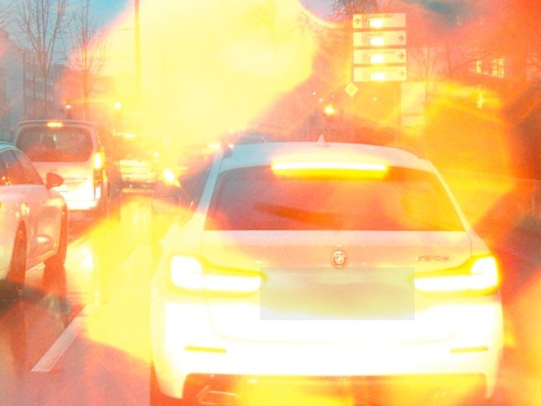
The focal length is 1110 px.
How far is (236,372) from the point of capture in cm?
513

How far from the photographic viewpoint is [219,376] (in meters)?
5.15

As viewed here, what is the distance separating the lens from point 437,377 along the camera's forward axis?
5.10 meters

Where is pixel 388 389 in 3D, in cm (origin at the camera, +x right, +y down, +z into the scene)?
(54, 82, 519)

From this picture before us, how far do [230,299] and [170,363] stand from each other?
392 millimetres

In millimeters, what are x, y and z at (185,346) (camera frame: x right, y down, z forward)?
(-393, 632, 5152)

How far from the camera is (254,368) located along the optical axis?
5136mm

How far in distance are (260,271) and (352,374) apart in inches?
24.3

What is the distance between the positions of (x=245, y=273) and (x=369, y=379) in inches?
29.0

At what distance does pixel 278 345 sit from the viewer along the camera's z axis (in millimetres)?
5161

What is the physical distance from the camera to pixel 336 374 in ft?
16.9

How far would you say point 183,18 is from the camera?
20.6ft

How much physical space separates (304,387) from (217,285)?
0.60m

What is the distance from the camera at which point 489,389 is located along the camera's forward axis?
5188mm

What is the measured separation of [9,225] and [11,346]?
1017mm

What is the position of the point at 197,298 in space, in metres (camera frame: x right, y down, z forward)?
(-0.34, 0.42, 5.17)

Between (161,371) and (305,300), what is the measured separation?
0.74 m

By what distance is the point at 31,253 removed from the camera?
1090 cm
